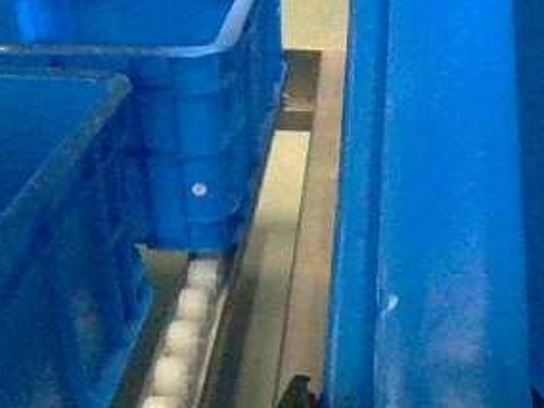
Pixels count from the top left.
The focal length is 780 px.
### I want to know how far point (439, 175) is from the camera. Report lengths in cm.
around 8 cm

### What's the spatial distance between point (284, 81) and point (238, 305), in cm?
around 38 cm

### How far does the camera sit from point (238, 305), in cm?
around 62 cm

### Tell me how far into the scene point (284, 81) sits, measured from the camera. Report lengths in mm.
around 924 mm

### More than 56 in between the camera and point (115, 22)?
no

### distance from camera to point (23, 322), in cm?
around 36 cm

